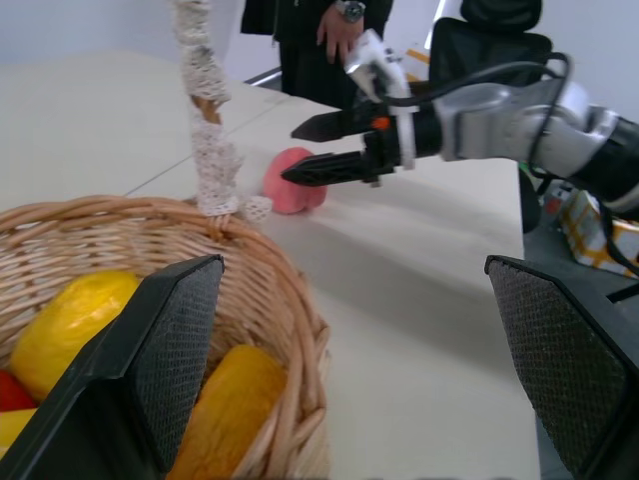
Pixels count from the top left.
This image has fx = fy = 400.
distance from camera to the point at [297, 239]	35.8 cm
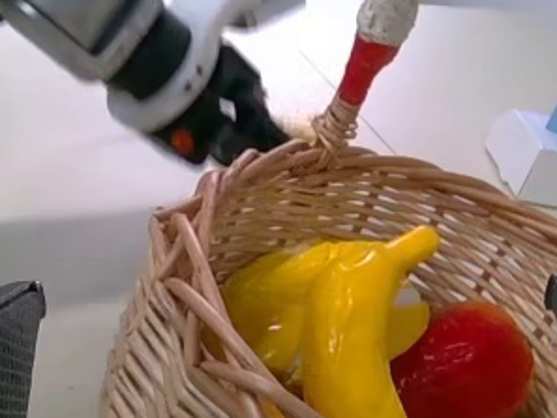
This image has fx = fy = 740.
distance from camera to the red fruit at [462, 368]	28.5 cm
